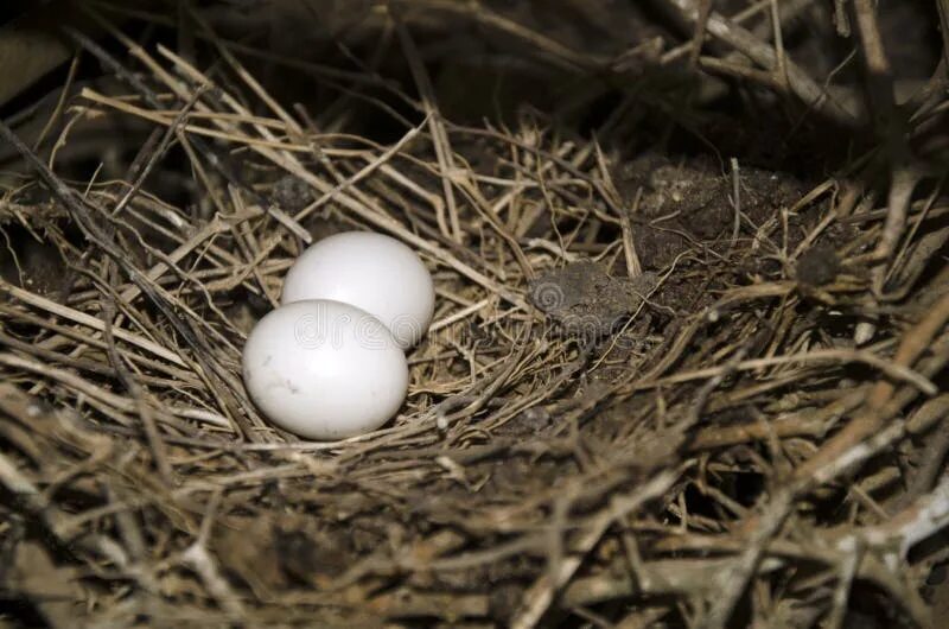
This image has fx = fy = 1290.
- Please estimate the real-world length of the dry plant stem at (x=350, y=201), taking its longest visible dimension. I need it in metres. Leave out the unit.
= 0.089
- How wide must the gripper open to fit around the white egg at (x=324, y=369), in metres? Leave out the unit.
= 0.023
